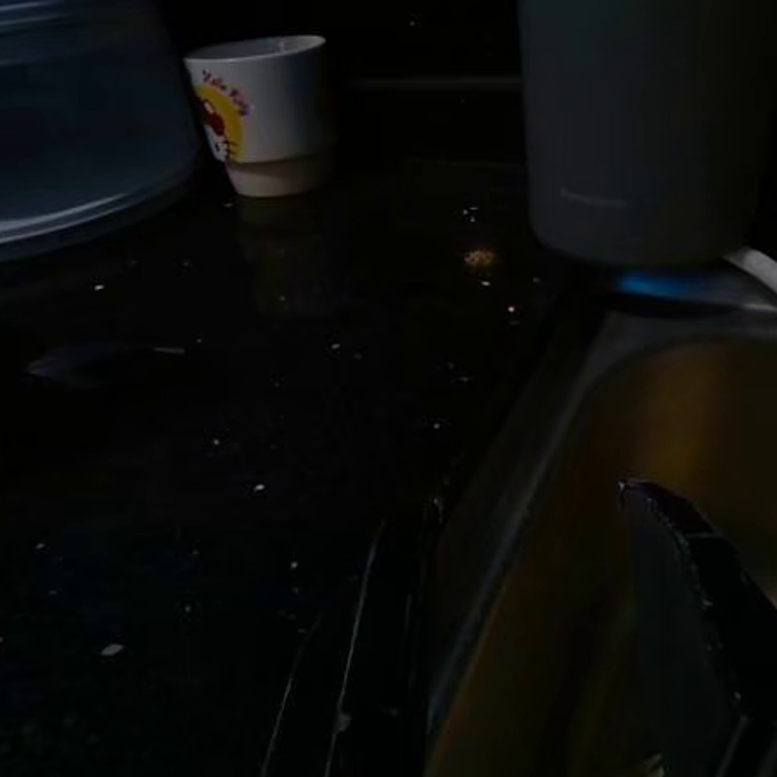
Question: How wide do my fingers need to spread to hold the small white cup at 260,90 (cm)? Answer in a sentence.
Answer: Measured across, the small white cup at 260,90 comes to 7.9 cm.

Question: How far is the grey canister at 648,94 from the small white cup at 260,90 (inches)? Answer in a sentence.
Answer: The segment joining the grey canister at 648,94 and the small white cup at 260,90 has a length of 9.6 in.

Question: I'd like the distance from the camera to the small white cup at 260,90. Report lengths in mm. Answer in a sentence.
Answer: The distance between the lens and the small white cup at 260,90 is 411 mm.

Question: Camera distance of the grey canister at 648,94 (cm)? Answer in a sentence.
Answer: The camera sees the grey canister at 648,94 at a depth of 28.2 cm.

